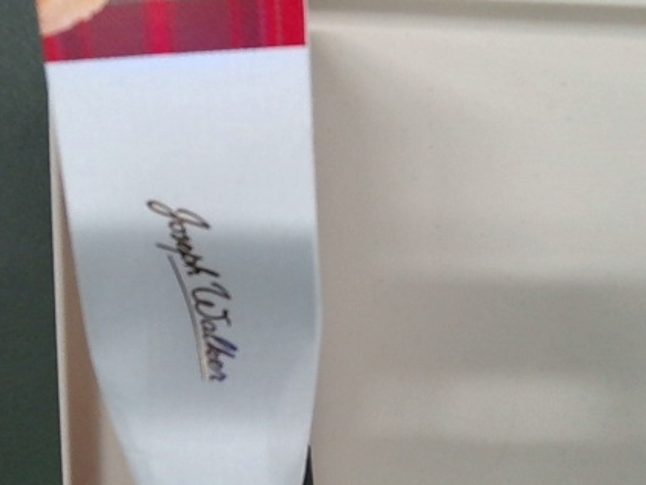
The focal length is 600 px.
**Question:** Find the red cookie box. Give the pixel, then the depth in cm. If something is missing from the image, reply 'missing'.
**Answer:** [189, 254], 10.2 centimeters

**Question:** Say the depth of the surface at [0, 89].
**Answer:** Estimated at 17.8 centimeters.

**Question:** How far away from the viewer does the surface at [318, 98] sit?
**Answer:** Close to 18.4 centimeters.

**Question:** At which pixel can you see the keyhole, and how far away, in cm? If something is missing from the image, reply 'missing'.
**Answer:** missing

